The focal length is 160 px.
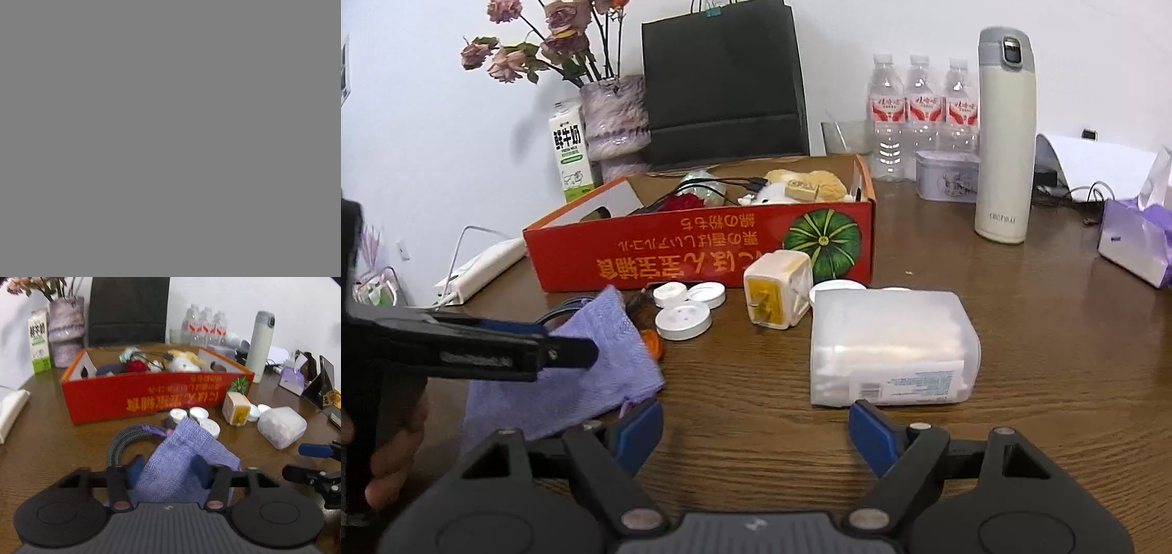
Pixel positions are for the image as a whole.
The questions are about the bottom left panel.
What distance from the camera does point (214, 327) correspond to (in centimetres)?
56.0

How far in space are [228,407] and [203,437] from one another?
3.94 inches

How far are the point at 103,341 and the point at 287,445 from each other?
0.530 m

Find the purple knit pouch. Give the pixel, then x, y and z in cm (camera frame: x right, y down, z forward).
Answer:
[183,455], at (1.3, 3.6, 15.2)

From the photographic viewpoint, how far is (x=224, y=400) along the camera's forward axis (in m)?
0.258

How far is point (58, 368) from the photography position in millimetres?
416

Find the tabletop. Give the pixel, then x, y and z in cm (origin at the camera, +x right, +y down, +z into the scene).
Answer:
[53, 438], at (-16.2, 2.7, 17.8)

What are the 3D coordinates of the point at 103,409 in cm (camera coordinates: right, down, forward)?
(-9.0, -1.4, 20.6)

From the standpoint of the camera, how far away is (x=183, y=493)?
5.20 inches

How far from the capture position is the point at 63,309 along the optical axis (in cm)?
30.4

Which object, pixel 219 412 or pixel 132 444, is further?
pixel 219 412

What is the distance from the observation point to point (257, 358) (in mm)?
390

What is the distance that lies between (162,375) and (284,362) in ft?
2.609

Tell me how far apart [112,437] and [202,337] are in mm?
555

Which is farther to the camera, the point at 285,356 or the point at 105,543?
the point at 285,356

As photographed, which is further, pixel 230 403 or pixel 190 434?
pixel 230 403

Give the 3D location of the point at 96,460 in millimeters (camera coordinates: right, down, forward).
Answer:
(-83, 46, 164)

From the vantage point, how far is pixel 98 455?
169mm

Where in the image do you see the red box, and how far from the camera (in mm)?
(148,396), 217 mm

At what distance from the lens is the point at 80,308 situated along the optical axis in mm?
343
